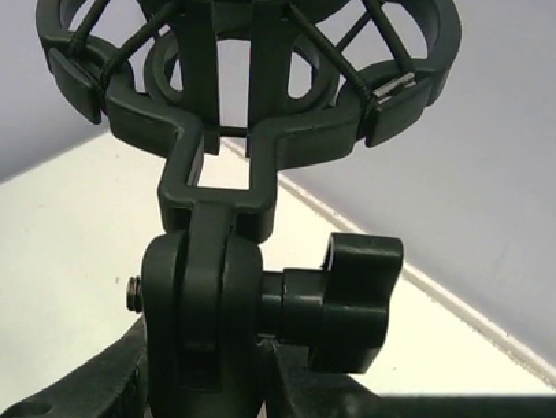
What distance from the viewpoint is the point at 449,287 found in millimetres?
481

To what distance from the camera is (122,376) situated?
8.7cm

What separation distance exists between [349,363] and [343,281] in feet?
0.047

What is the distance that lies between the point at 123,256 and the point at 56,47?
0.426 m

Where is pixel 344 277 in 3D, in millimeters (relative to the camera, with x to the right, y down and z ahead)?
(10, 11, 83)

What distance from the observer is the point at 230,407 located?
91mm

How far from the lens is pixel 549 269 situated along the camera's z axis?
1.293ft

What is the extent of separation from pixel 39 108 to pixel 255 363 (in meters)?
0.658

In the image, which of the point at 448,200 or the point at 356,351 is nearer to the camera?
the point at 356,351

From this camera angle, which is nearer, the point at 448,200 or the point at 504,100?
the point at 504,100

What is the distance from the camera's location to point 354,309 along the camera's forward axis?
3.28 inches

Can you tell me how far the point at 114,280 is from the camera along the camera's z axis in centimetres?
50.2

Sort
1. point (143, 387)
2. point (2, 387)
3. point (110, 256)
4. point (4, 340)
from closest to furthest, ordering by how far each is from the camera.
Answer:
point (143, 387), point (2, 387), point (4, 340), point (110, 256)

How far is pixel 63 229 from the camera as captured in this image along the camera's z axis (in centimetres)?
55.3

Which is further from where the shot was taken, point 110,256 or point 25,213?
point 25,213

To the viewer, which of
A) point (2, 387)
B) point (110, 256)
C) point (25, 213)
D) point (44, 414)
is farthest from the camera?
point (25, 213)

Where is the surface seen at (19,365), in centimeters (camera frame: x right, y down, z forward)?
(-22.0, 13.3, 43.6)

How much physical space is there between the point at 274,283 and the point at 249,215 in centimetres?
1.3

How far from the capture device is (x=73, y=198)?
0.589 m

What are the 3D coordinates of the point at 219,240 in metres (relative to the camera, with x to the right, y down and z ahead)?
(-0.010, 0.005, 0.088)

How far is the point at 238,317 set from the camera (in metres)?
0.084

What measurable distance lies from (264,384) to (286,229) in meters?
0.449

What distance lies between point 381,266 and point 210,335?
0.028 m
